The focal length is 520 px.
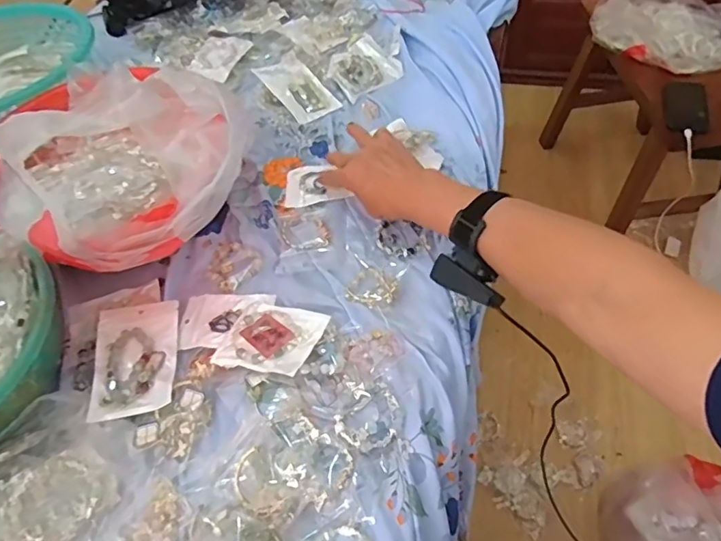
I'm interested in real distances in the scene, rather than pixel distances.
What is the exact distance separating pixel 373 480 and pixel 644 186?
3.291 ft

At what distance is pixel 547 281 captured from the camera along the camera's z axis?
0.388m

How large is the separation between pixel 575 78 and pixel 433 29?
0.938 m

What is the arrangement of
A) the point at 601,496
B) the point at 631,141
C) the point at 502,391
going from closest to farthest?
the point at 601,496
the point at 502,391
the point at 631,141

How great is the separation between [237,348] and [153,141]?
223 mm

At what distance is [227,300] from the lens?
57.3cm

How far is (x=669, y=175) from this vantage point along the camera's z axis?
141.0 cm

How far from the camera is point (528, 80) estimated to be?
1.769 metres

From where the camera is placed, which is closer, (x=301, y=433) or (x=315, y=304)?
(x=301, y=433)

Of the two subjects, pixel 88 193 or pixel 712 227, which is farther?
pixel 712 227

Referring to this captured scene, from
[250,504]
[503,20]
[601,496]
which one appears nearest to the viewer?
[250,504]

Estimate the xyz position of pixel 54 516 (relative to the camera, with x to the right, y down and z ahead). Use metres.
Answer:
(-0.248, 0.201, 0.439)

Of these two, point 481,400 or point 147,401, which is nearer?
point 147,401

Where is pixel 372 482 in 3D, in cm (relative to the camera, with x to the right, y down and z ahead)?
(1.1, 17.7, 43.1)

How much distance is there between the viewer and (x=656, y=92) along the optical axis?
110.4 centimetres

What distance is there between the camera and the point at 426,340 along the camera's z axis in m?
0.508

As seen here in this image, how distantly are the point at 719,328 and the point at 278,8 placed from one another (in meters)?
0.868

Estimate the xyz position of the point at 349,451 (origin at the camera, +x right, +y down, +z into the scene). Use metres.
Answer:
(-0.008, 0.156, 0.446)

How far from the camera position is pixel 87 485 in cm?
45.6

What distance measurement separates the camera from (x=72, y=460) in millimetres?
462

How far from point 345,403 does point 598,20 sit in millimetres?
1182

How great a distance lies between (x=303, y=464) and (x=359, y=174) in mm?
299

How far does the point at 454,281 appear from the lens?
1.567ft
